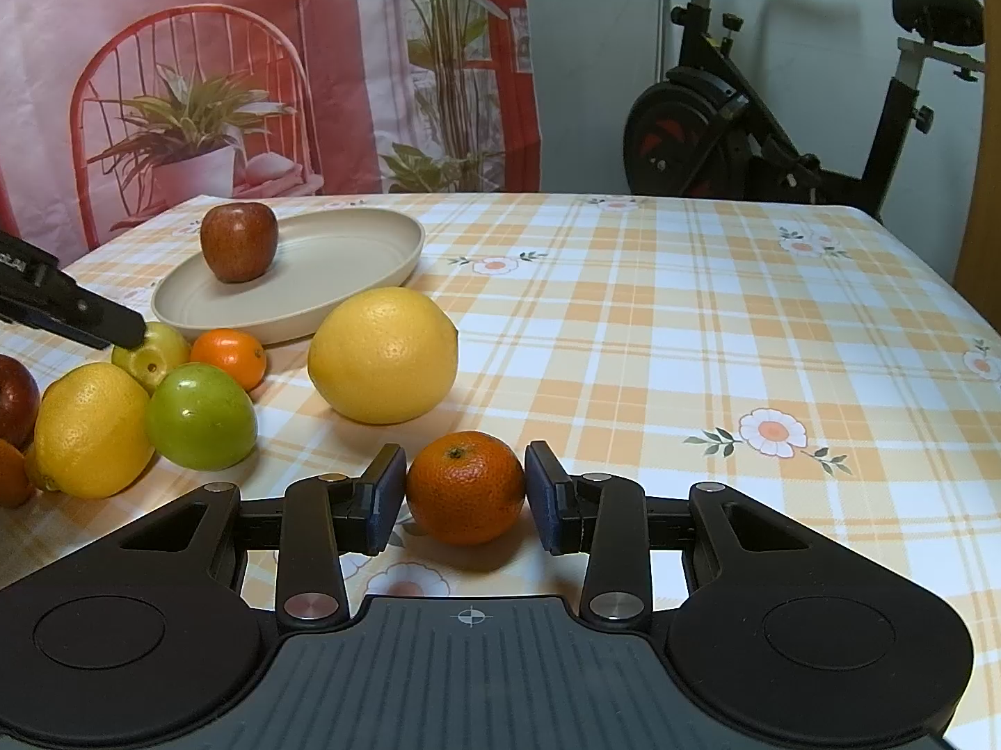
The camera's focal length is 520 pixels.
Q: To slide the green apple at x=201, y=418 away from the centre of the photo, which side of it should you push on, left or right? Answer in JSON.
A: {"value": "right"}
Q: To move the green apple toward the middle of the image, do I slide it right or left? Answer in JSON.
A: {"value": "right"}
